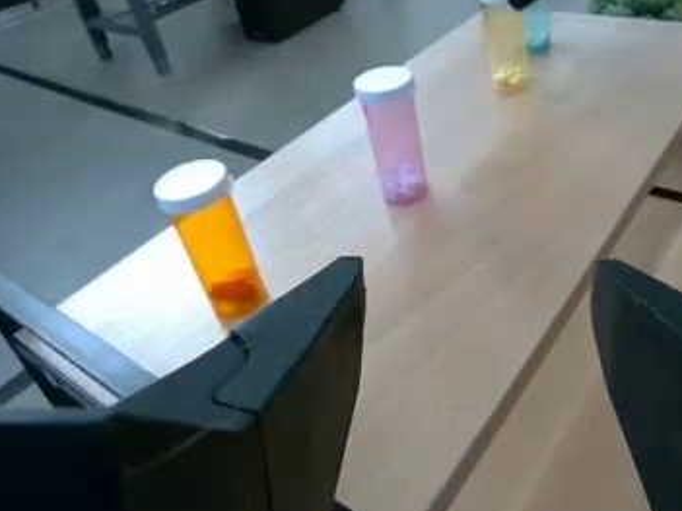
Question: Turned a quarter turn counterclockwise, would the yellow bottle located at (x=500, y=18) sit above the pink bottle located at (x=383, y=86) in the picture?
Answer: yes

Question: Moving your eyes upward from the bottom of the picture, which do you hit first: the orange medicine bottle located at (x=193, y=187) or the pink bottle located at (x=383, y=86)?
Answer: the orange medicine bottle

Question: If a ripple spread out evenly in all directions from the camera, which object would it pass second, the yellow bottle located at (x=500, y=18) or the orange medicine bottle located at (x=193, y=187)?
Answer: the yellow bottle

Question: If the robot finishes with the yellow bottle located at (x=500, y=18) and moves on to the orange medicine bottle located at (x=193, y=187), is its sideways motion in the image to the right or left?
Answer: left

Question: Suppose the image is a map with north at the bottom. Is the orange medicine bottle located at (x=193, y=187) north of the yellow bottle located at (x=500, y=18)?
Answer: yes

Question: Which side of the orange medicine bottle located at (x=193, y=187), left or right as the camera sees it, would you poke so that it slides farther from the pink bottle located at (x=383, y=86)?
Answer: right

